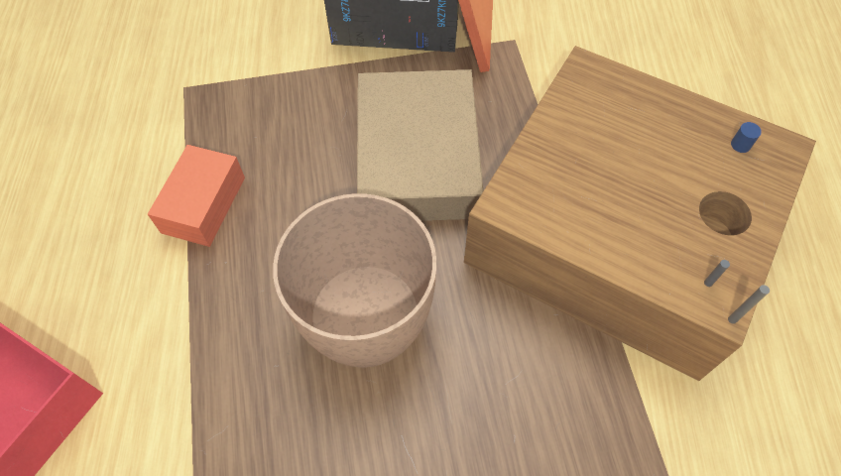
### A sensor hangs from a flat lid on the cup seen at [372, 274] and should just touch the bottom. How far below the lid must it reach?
Approx. 7.3 centimeters

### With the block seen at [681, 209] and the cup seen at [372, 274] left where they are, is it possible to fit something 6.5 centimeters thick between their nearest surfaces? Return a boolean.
False

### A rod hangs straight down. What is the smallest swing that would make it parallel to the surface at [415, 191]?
Approx. 88°

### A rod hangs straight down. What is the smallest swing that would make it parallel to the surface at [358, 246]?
Approx. 11°

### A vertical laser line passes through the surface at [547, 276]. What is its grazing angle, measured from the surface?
Approx. 0°

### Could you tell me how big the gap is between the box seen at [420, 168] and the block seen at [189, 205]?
Approx. 8.4 centimeters

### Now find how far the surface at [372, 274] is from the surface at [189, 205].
Approx. 13.0 centimeters

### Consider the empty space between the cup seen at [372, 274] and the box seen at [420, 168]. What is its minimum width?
Approx. 2.7 centimeters

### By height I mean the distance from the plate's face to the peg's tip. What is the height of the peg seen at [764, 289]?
Approx. 4.0 centimeters

